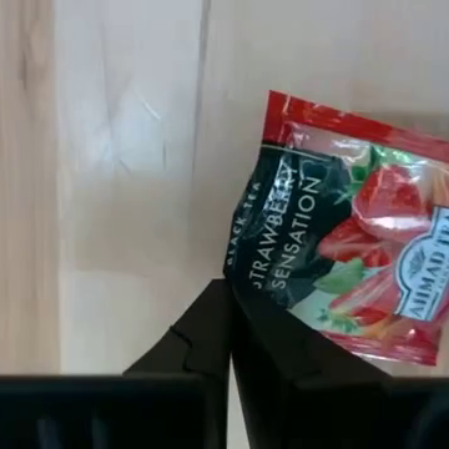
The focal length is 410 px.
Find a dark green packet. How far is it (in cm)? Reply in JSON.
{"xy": [289, 211], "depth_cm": 10.3}
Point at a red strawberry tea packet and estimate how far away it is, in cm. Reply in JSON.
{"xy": [371, 206], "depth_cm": 10.2}
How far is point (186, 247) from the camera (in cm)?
12.6
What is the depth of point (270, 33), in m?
0.11
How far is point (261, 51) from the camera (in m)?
0.11
